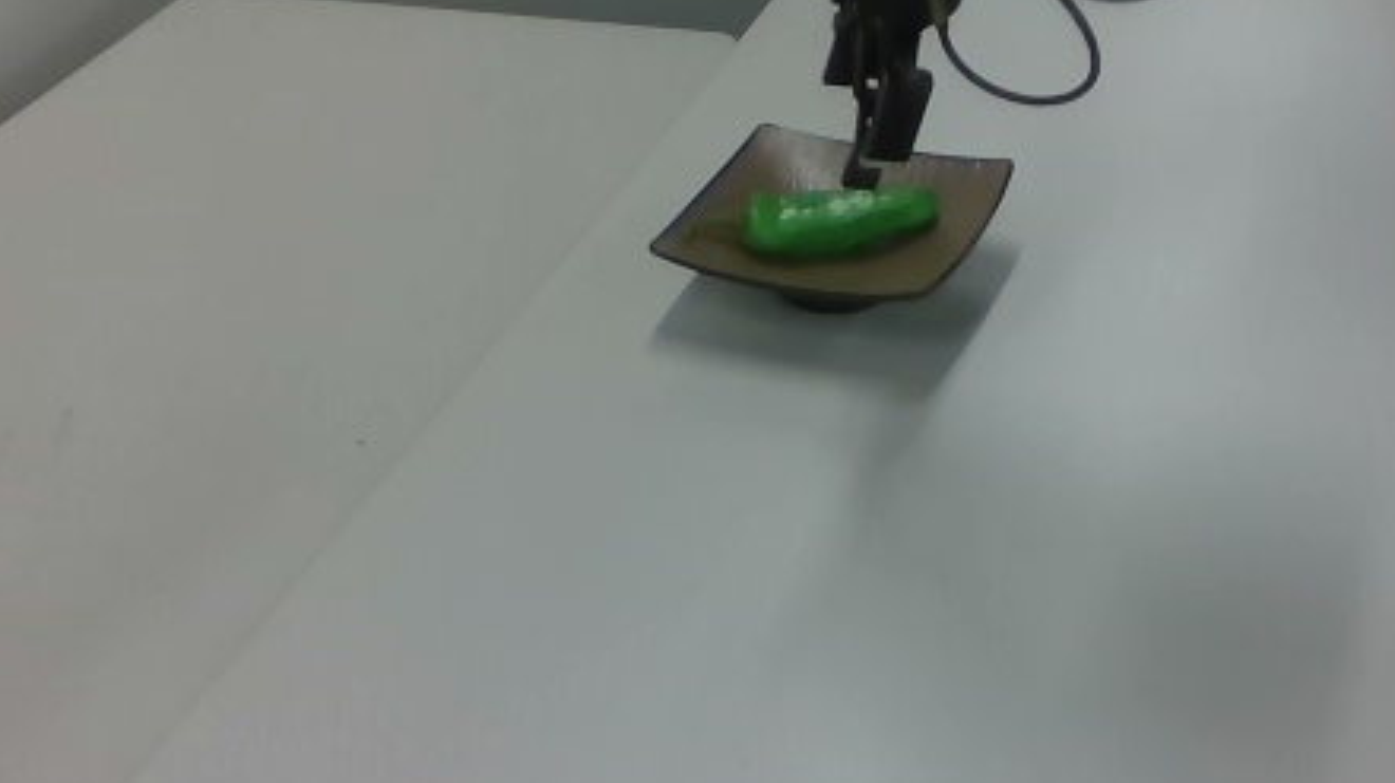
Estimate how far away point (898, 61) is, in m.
1.098
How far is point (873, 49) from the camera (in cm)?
112.5
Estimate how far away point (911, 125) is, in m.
1.110
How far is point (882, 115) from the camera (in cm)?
110.3
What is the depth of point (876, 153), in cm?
112.3
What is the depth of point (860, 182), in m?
1.165
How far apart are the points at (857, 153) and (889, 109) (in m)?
0.059
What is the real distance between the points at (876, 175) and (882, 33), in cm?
9.1
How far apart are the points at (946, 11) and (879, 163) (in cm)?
10.1
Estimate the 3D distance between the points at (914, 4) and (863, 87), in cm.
6.4
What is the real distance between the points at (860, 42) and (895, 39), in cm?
2.8
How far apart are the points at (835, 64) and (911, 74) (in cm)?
13.9
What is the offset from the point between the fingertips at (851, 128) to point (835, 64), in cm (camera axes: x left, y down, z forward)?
0.9, -4.2, 1.4
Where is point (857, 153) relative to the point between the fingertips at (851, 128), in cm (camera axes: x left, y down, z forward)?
0.0, 2.4, -5.1
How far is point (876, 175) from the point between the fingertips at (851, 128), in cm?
5.9
